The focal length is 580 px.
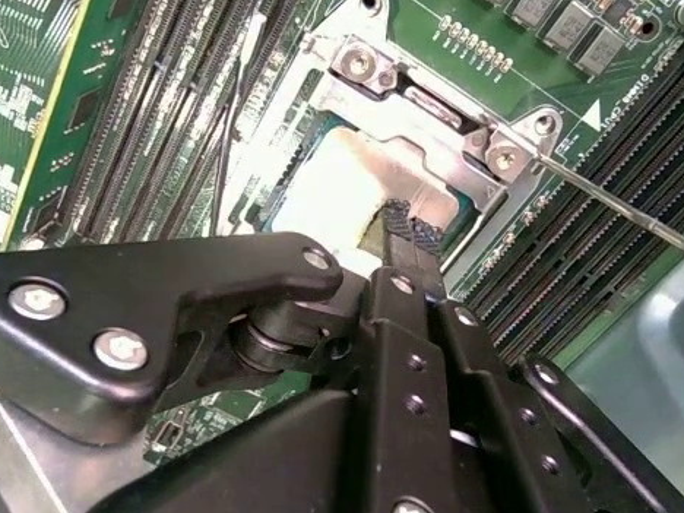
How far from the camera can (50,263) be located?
0.253ft

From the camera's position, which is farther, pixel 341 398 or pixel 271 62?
pixel 271 62

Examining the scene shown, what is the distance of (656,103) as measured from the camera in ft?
0.489

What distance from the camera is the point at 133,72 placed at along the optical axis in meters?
0.154

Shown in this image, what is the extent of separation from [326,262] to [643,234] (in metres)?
0.108

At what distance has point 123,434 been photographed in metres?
0.069

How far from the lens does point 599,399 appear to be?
0.579ft

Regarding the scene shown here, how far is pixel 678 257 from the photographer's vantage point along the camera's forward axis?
6.83 inches

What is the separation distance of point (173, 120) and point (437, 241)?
0.079 metres

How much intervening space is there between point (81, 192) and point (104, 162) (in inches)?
0.48

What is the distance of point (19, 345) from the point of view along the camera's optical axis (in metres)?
0.064

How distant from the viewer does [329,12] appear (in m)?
0.147

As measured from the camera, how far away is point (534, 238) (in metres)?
0.174

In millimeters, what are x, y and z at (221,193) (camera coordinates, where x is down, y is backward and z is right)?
(-18, -171, -35)

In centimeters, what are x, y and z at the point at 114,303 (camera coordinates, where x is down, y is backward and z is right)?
(0.6, -7.6, -3.0)

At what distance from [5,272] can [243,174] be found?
3.92 inches

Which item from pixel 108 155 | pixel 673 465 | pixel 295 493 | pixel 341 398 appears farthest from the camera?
pixel 108 155

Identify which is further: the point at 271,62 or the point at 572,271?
the point at 572,271

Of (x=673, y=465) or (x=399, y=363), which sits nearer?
(x=399, y=363)

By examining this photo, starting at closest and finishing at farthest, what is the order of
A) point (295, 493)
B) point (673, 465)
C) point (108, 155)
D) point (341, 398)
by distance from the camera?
point (295, 493)
point (341, 398)
point (673, 465)
point (108, 155)

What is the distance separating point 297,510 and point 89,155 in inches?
5.22

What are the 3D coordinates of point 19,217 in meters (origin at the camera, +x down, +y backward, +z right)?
(-0.010, -0.146, -0.081)

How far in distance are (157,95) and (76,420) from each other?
11.2cm
